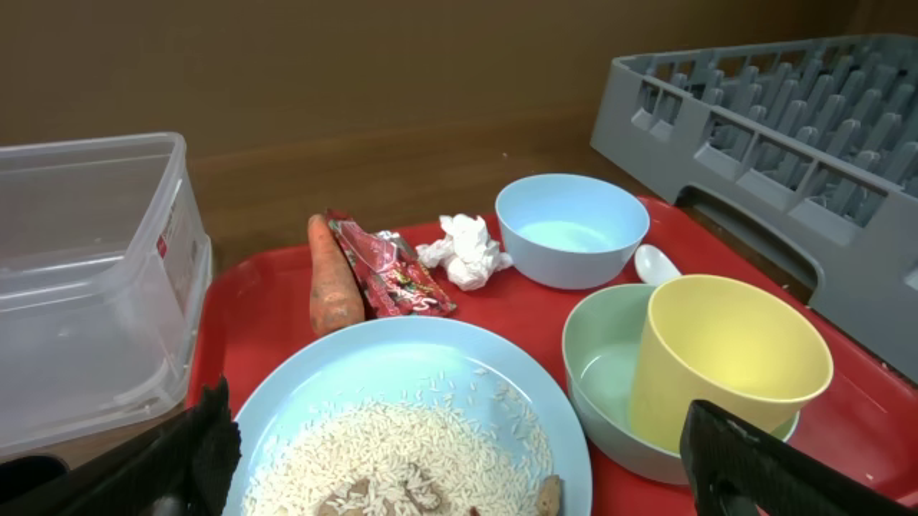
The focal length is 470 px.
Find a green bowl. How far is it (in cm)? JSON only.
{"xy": [604, 324], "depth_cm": 29.7}
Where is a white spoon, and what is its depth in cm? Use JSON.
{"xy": [649, 264], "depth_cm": 37.2}
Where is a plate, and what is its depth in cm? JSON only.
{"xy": [380, 359], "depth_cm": 29.6}
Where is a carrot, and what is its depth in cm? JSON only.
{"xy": [336, 301], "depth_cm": 30.0}
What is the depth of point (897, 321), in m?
0.304
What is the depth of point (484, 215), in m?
0.422
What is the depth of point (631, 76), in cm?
50.0
